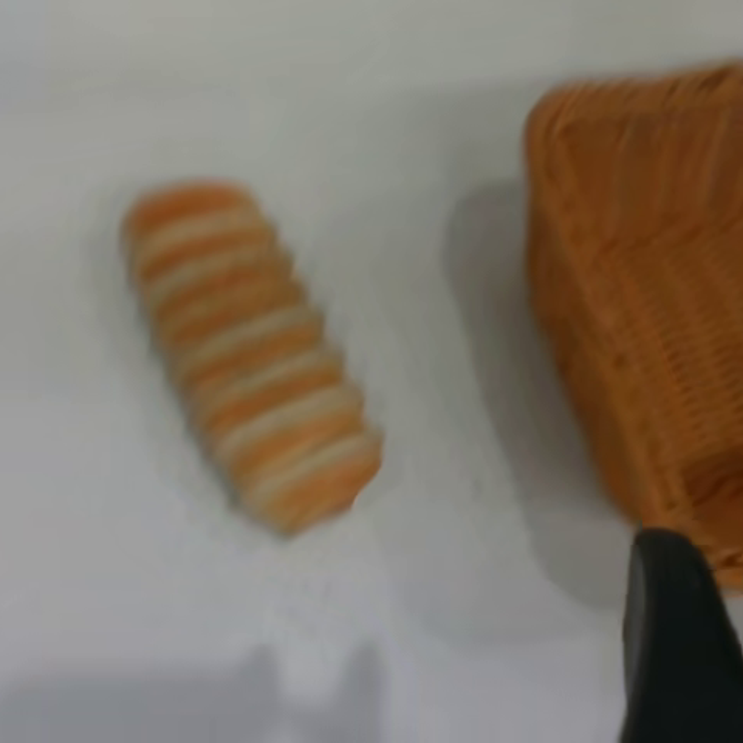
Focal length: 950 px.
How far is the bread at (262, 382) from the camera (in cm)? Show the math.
Actual size: about 14.1 cm
Opposite edges: (164, 188), (329, 516)
Apparent size = sqrt((329 - 164)^2 + (516 - 188)^2) = 367 px
Distance = focal length * actual size / apparent size = 950 * 14.1 / 367 = 36.5 cm
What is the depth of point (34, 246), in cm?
38.2
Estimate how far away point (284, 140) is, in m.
0.429
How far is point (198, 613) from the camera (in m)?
0.353
